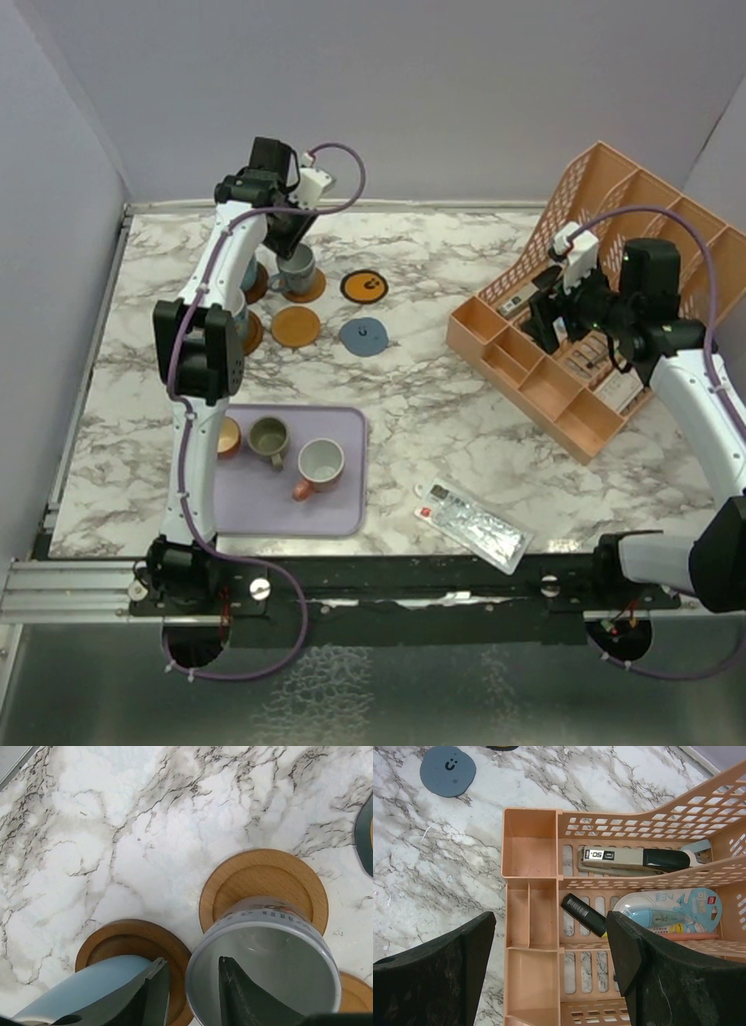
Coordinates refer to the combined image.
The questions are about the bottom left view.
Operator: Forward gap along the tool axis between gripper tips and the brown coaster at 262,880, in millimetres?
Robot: 74 mm more.
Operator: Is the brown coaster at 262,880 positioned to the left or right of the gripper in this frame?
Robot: The answer is right.
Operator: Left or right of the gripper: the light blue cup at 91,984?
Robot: Left, that's it.
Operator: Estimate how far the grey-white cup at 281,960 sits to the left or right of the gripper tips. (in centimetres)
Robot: I'd say 5.6 cm to the right.
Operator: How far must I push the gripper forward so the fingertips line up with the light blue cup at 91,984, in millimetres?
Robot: Around 6 mm to go.
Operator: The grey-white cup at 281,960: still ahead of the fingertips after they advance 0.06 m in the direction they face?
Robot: No.
